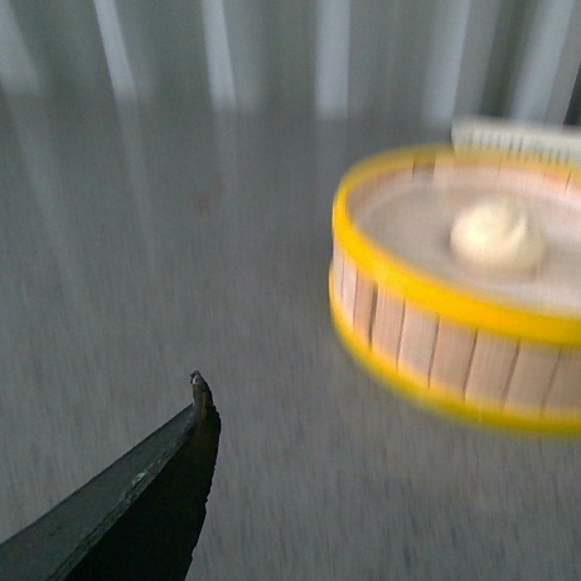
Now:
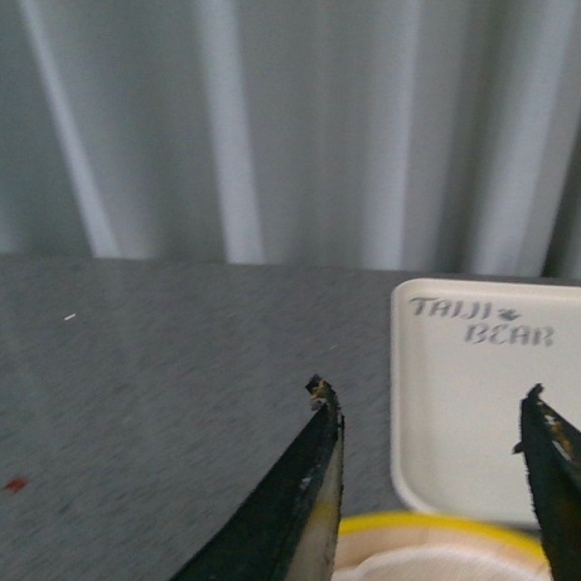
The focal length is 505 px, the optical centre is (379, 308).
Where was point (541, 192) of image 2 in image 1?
[565, 53]
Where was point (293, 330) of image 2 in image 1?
[378, 147]
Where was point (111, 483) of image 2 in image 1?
[284, 191]
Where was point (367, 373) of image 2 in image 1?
hidden
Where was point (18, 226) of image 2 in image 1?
[156, 81]
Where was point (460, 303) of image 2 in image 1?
[501, 140]
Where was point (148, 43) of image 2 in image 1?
out of view
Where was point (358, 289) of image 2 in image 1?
[421, 133]
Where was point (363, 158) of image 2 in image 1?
[430, 24]
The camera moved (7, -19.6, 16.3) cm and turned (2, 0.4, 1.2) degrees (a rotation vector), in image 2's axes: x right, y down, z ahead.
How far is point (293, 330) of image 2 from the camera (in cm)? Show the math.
Same point in image 1: (378, 147)
Lens distortion: small
Corrected for the turn = (378, 147) rotated by (-2, -0.4, -1.2) degrees = (371, 166)
Disparity in y = 166 - 330 = -164 px
Pixels from centre = 166 - 308 = -142 px
Depth = (focal length * move down - pixels from centre * move ahead) / disparity = (505 * (-19.6) - (-142) * 16.3) / (-164) = (-9898 - (-2314.6)) / (-164) = -7583.4 / (-164) = 46.2 cm
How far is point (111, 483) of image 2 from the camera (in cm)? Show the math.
Same point in image 1: (284, 191)
Lens distortion: small
Corrected for the turn = (284, 191) rotated by (-2, -0.4, -1.2) degrees = (279, 211)
Disparity in y = 211 - 483 = -272 px
Pixels from centre = 211 - 308 = -97 px
Depth = (focal length * move down - pixels from centre * move ahead) / disparity = (505 * (-19.6) - (-97) * 16.3) / (-272) = (-9898 - (-1581.1)) / (-272) = -8316.9 / (-272) = 30.6 cm
